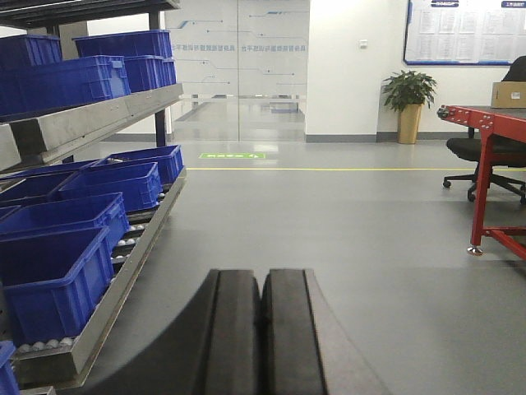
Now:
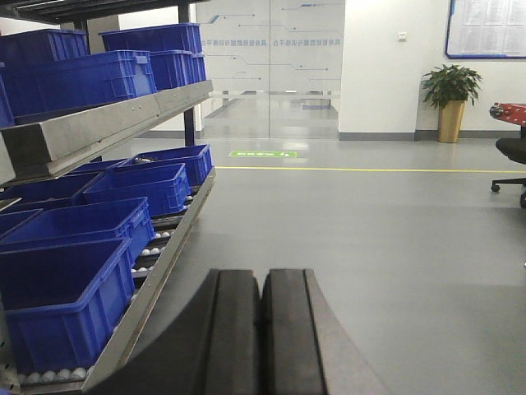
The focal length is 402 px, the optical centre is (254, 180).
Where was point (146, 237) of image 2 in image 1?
[122, 229]
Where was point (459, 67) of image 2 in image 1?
[415, 73]
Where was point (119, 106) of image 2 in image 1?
[99, 106]
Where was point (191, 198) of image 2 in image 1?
[163, 195]
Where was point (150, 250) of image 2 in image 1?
[126, 241]
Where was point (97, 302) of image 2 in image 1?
[81, 280]
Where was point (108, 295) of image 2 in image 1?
[90, 275]
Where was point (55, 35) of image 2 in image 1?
[31, 41]
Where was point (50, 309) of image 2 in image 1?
[41, 284]
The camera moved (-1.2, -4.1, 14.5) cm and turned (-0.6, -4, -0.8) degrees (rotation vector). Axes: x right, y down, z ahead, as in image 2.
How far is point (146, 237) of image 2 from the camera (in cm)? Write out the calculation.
Same point in image 1: (122, 229)
Lens distortion: small
Corrected for the turn = (122, 229) rotated by (0.6, 4, 0.8) degrees = (152, 222)
Parallax in y = 222 - 237 = -15 px
Pixels from centre = 222 - 180 = 42 px
Depth = (focal length * move down - pixels from centre * move ahead) / parallax = (402 * (-4.1) - 42 * 14.5) / (-15) = (-1648.2 - 609) / (-15) = -2257.2 / (-15) = 150.5 cm
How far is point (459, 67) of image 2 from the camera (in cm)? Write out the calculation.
Same point in image 1: (415, 73)
Lens distortion: small
Corrected for the turn = (415, 73) rotated by (0.6, 4, 0.8) degrees = (451, 68)
Parallax in x = 451 - 459 = -8 px, too small to triangulate
Depth: about 501.1 cm
